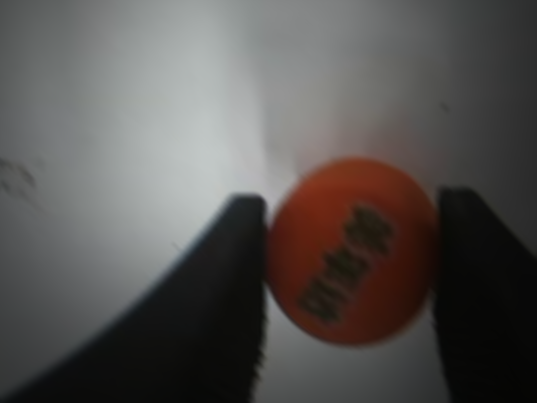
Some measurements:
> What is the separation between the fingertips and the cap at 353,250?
0.9 centimeters.
